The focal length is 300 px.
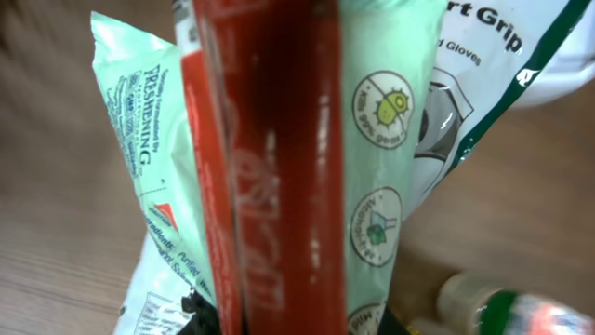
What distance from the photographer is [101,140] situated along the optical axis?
28.3cm

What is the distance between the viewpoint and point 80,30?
28.5 centimetres

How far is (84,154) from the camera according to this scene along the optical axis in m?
0.280

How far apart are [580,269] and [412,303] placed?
0.799 feet

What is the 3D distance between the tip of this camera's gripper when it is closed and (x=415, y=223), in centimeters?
28.4

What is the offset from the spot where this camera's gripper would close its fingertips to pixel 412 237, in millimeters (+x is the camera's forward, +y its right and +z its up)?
(247, 130, -45)

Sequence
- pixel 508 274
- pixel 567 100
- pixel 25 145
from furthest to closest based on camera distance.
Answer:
1. pixel 567 100
2. pixel 508 274
3. pixel 25 145

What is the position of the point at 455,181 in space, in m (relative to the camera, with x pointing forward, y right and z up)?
(0.358, 0.186, -0.016)

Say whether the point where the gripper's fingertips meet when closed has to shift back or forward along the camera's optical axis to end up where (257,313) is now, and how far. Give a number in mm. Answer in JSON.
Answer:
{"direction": "back", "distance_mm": 42}

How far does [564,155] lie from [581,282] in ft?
0.540

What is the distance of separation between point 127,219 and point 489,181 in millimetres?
406

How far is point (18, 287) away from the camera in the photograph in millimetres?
264

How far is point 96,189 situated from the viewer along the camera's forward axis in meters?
0.280

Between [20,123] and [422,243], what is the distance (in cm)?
42.0

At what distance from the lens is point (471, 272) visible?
1.167 feet

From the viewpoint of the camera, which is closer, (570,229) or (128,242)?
(128,242)

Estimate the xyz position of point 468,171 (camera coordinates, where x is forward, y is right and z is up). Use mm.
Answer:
(362, 204, -4)

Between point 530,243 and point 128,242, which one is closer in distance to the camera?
point 128,242

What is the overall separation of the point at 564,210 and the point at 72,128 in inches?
22.61

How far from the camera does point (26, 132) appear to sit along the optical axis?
27.1cm

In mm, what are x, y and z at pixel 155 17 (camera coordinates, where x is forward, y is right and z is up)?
(299, -143, 151)

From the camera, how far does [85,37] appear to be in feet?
0.936

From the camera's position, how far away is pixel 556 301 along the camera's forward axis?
37.8 cm

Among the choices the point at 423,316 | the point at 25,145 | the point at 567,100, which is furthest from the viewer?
the point at 567,100

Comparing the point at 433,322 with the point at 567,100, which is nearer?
the point at 433,322

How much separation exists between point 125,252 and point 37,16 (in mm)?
235

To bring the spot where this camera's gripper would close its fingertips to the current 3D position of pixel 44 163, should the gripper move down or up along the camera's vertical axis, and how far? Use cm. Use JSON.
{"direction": "up", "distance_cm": 3.8}
